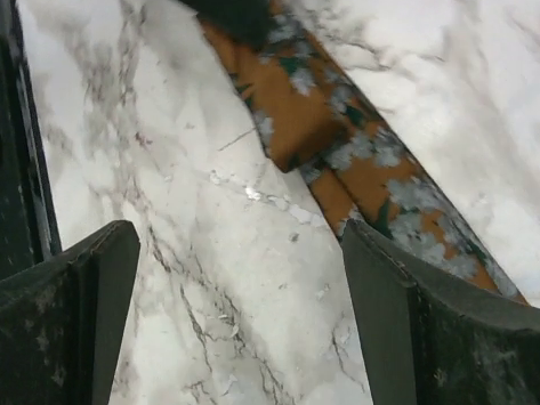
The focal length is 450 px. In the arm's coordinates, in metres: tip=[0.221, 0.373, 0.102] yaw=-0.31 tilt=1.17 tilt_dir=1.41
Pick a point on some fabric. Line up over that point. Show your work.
Fabric: pixel (317, 127)
Going straight down, the gripper lands at: (303, 254)
Offset right in the picture ~ 0.021 m
Offset up in the picture ~ 0.049 m
Picture right, in the arm's axes = (cos(yaw), sin(yaw)) = (cos(-0.31), sin(-0.31)) = (0.952, -0.305)
Picture up, in the arm's axes = (-sin(yaw), cos(yaw)) = (0.305, 0.952)
Move = offset right * picture right + offset up * picture up = 0.021 * (0.952, -0.305) + 0.049 * (0.305, 0.952) = (0.035, 0.040) m
Target = tip + move = (0.221, 0.373) + (0.035, 0.040) = (0.256, 0.413) m
Distance to move = sqrt(0.035**2 + 0.040**2) = 0.053 m
Lined up to begin with (within 0.02 m)? 0.053 >= 0.02, so no
